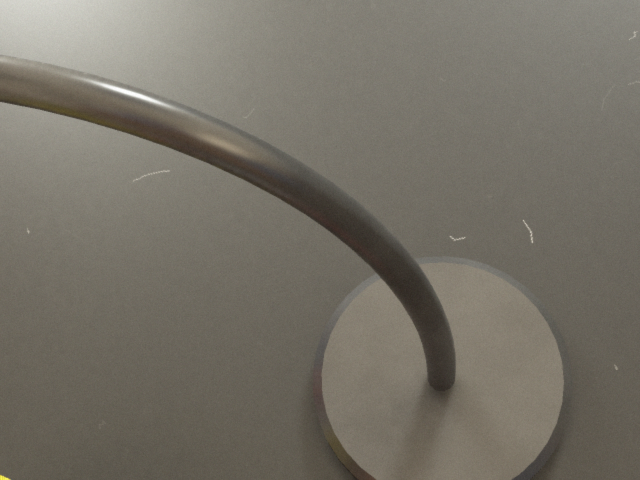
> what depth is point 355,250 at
44.7 cm from the camera.
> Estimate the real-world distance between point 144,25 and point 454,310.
Estimated: 25.2 cm.
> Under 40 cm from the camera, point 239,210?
no
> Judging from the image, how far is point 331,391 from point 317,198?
~25.2 cm
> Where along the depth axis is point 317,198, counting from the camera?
The depth is 41.5 cm.
